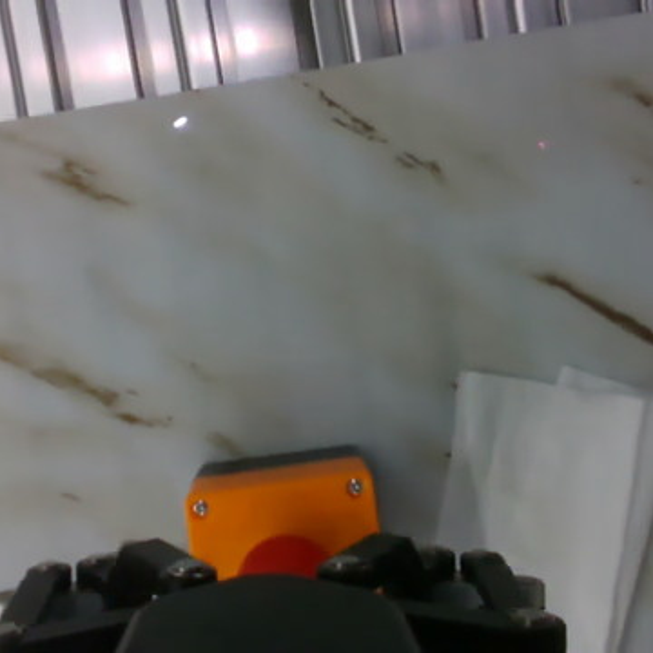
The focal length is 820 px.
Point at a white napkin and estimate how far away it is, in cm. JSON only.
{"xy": [548, 496], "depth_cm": 39.6}
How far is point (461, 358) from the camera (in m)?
0.394
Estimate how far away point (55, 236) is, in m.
0.393
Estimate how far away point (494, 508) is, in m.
0.396
